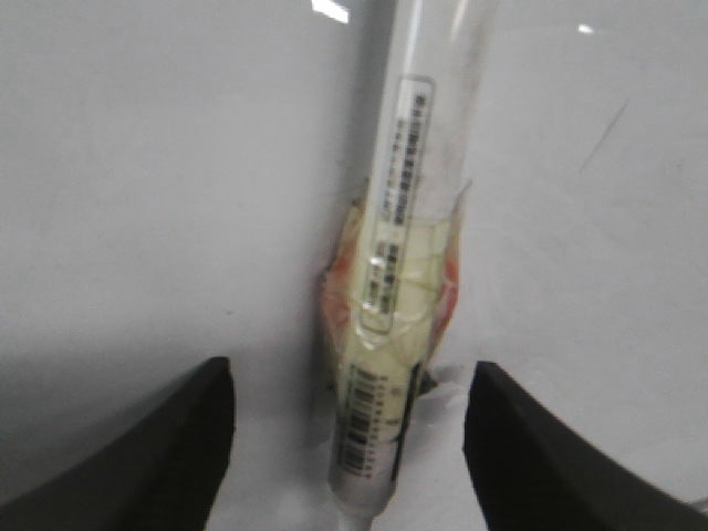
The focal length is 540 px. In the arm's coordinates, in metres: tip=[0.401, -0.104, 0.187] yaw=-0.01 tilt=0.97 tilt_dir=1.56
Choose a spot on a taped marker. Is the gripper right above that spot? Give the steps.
Taped marker: pixel (393, 221)
Where the gripper would land: (352, 398)
Error right in the picture ≈ 0.004 m
Error up in the picture ≈ 0.013 m
Picture right, in the arm's axes = (cos(yaw), sin(yaw)) = (cos(-0.01), sin(-0.01)) = (1.000, -0.010)
Picture up, in the arm's axes = (-sin(yaw), cos(yaw)) = (0.010, 1.000)
Move = error right × picture right + error up × picture up = 0.004 × (1.000, -0.010) + 0.013 × (0.010, 1.000) = (0.004, 0.013) m
Goal = tip + move = (0.401, -0.104) + (0.004, 0.013) = (0.405, -0.091) m
Distance to move = √(0.004² + 0.013²) = 0.014 m
Lined up (within 0.02 m)? 0.014 < 0.02, so yes
